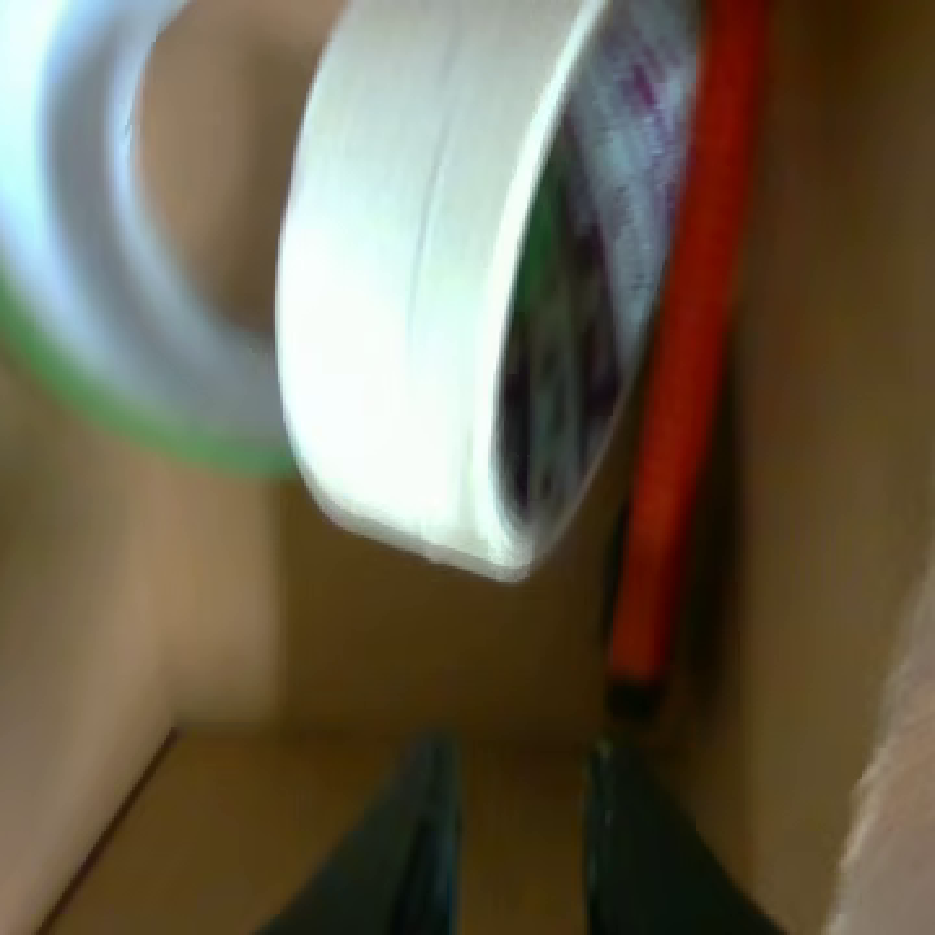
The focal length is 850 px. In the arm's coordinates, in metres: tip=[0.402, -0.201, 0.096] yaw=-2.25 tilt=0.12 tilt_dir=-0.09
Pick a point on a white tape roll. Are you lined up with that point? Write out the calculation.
White tape roll: at (458, 351)
Spot straight below the gripper: (557, 465)
Error right in the picture ≈ -0.010 m
Error up in the picture ≈ 0.044 m
Picture right, in the arm's axes = (cos(yaw), sin(yaw)) = (cos(-2.25), sin(-2.25)) = (-0.628, -0.778)
Picture up, in the arm's axes = (-sin(yaw), cos(yaw)) = (0.778, -0.628)
Move = error right × picture right + error up × picture up = -0.010 × (-0.628, -0.778) + 0.044 × (0.778, -0.628) = (0.041, -0.020) m
Goal = tip + move = (0.402, -0.201) + (0.041, -0.020) = (0.443, -0.221) m
Distance to move = √(0.041² + (-0.020)²) = 0.046 m
Lined up (within 0.02 m)? 0.046 ≥ 0.02, so no
